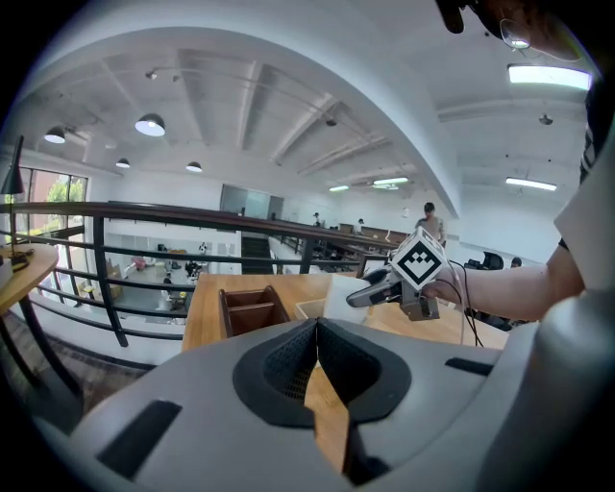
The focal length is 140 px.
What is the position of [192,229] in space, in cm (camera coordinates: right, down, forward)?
(-474.5, -68.1, 480.4)

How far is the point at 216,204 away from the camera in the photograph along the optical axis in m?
5.32

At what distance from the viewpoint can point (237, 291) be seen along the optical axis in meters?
0.26

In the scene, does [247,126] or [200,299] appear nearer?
[200,299]

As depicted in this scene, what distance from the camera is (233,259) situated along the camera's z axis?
0.74m

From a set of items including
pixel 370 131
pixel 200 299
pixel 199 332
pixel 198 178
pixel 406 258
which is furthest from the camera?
pixel 198 178

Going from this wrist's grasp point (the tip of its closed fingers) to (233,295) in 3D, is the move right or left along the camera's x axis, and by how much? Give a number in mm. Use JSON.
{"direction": "left", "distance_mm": 157}

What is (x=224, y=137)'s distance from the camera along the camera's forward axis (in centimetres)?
394.7

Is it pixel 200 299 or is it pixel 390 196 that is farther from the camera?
pixel 390 196

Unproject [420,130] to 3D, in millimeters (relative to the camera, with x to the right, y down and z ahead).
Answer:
(1414, -1526, 1336)

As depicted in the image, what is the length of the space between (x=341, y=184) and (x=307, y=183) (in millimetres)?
1556

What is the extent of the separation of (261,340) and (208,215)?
0.74 meters

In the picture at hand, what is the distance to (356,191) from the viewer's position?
6081mm

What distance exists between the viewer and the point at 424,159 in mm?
1424

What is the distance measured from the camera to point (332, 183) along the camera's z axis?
601.4cm

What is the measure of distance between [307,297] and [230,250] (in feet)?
19.83

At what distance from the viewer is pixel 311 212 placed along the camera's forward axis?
6.17m

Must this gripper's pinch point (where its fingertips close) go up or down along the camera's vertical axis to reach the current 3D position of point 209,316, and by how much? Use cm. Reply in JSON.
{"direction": "down", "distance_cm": 12.4}

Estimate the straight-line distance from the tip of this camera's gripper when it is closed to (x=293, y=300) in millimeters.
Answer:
408

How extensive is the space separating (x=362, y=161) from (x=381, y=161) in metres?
0.59

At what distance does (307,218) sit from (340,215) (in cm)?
152.8

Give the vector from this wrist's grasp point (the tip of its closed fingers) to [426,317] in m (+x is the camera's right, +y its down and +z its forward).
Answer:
(0.214, 0.086, 0.115)

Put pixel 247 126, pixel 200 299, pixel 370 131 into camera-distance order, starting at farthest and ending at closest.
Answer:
pixel 247 126 → pixel 370 131 → pixel 200 299

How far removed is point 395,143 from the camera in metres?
1.34

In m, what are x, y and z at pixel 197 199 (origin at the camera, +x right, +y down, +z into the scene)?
(-4.643, -1.901, 4.841)

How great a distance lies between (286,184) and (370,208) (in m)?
3.80

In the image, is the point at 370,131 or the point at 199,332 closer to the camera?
the point at 199,332
